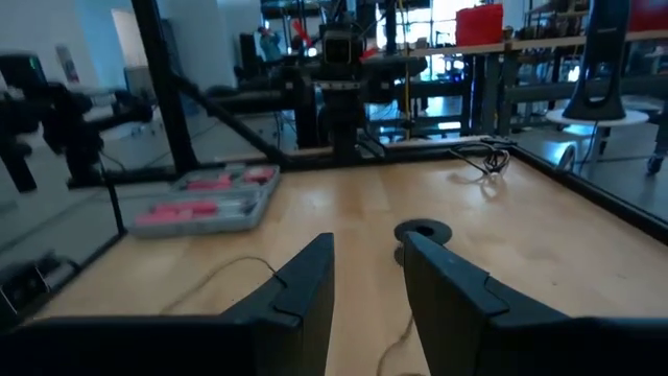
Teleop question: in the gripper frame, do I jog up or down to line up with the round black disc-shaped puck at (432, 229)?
Down.

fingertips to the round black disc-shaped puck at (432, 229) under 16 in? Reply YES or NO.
YES.

